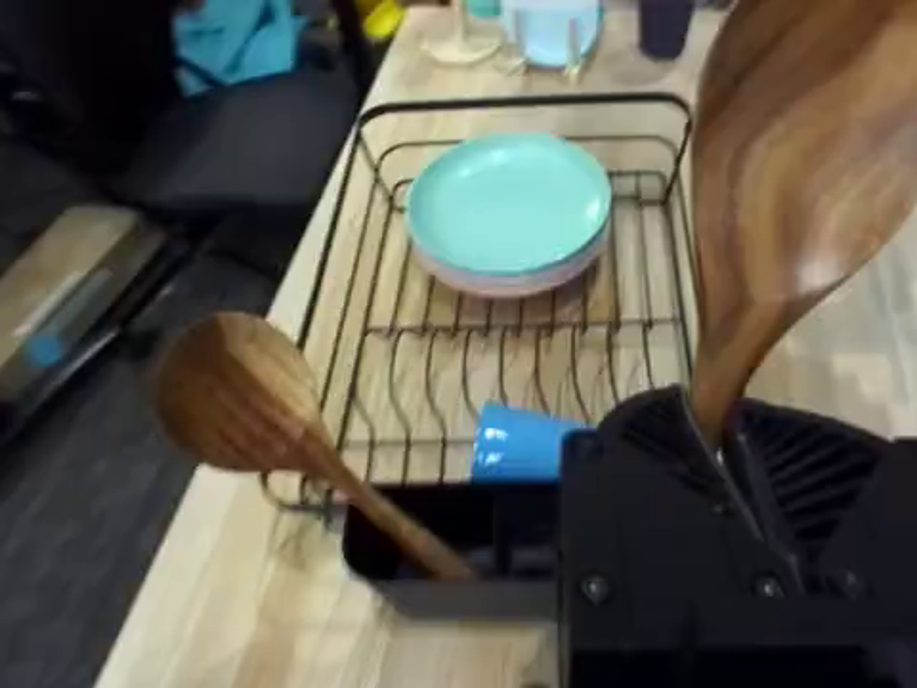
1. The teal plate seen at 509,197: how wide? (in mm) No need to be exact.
175 mm
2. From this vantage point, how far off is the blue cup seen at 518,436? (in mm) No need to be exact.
432 mm
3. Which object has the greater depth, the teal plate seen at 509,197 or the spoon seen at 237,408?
The teal plate
